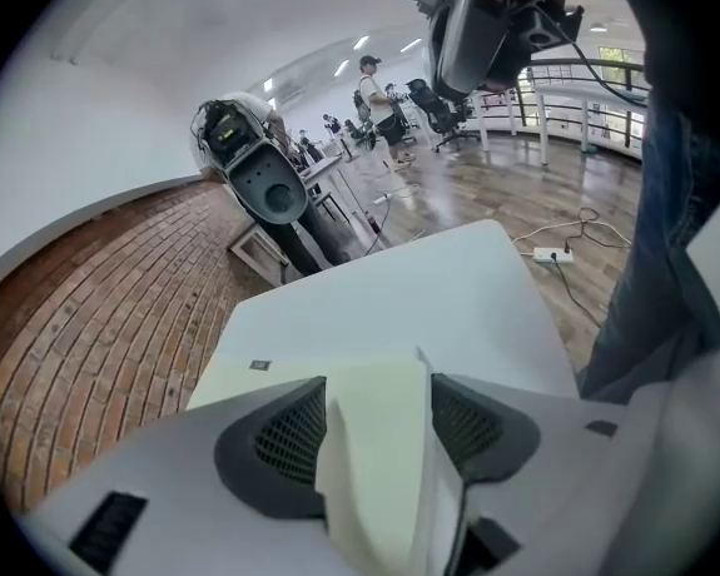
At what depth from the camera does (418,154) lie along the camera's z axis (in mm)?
2652

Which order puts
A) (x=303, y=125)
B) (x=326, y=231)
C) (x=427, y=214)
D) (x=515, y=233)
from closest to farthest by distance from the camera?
(x=515, y=233)
(x=326, y=231)
(x=427, y=214)
(x=303, y=125)

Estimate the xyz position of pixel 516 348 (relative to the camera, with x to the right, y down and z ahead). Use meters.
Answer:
(0.133, 0.053, 0.128)

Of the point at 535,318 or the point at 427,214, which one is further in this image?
the point at 427,214

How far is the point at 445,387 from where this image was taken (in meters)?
0.074

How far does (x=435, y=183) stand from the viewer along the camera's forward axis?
73.49 inches

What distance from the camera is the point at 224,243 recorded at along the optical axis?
57.36 inches

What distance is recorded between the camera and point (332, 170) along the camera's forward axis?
1.409 m

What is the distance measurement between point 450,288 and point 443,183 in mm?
2111

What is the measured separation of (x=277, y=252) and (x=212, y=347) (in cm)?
178.3

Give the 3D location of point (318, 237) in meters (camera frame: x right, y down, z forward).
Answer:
(-0.325, -0.396, 1.443)

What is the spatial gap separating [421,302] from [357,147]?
5550 mm

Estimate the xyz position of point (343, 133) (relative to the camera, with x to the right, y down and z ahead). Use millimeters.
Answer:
(-474, -3930, 4028)

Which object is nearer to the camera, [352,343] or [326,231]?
[352,343]

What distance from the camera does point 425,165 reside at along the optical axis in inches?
89.31

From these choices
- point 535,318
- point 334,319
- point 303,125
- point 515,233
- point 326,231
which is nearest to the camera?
point 535,318

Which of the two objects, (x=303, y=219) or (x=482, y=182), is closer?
(x=303, y=219)

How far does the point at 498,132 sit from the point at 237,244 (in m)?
3.750

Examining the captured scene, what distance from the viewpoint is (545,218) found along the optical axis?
920 millimetres

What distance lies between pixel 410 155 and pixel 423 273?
3501 mm

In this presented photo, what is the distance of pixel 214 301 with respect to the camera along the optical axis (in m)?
1.003

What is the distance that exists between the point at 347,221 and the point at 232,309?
5.684ft

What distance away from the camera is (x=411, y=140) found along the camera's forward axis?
3.339 metres
